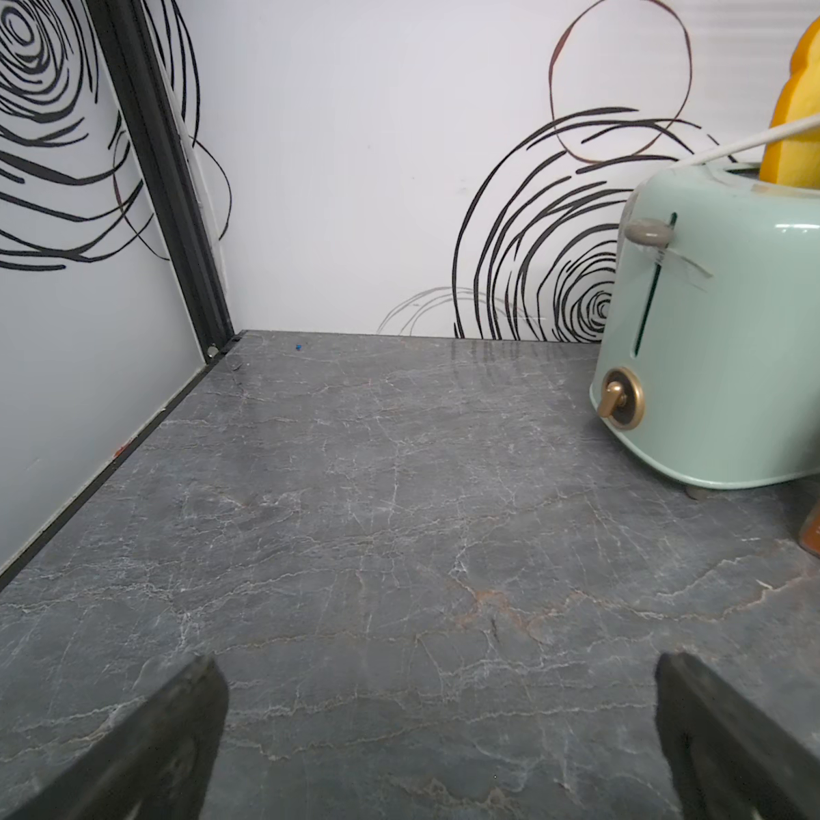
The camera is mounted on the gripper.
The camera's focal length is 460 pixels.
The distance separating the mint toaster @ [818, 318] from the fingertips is 236 mm.
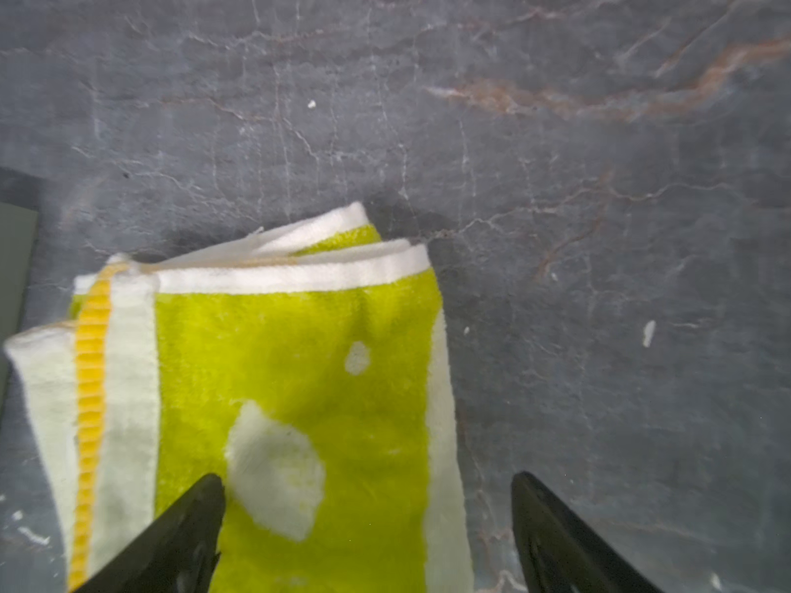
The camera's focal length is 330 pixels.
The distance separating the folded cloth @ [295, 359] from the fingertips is 40 mm.
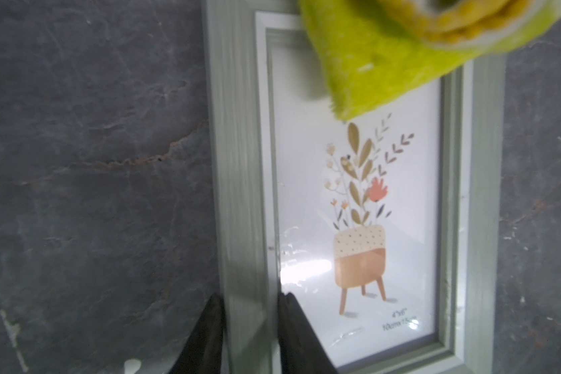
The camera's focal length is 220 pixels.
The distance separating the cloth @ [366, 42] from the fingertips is 102 mm.
